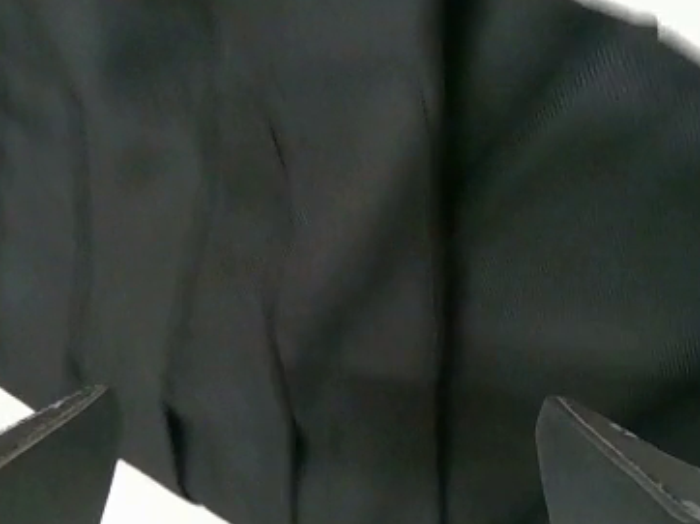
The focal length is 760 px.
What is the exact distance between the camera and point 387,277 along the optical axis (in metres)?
0.203

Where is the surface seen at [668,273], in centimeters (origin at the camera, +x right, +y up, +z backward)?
(7.4, -0.3, -17.5)

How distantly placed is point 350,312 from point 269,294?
28 millimetres

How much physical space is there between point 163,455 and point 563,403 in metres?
0.162

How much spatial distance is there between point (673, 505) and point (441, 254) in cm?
11.5

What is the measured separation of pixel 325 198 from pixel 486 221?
0.045 meters

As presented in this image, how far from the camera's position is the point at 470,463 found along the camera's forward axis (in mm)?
206

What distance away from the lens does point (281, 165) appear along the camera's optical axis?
0.718ft

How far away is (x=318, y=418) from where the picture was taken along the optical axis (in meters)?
0.227

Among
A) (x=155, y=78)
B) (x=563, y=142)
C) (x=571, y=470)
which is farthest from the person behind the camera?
(x=155, y=78)

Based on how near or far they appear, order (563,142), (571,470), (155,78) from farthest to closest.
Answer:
(155,78)
(563,142)
(571,470)

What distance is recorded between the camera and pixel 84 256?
0.262m

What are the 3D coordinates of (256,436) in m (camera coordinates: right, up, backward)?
(-0.030, -0.055, -0.236)

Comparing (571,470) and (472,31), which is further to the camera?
(472,31)

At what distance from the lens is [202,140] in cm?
23.0

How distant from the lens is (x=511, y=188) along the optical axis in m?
0.189

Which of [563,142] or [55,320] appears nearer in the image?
[563,142]

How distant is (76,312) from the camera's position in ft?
0.875

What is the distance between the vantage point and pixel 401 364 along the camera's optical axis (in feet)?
0.680

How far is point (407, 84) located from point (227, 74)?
0.058m

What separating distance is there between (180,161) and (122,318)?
0.194 ft

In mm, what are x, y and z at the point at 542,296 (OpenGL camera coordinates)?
(48, -9, -189)

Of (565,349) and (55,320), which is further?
(55,320)
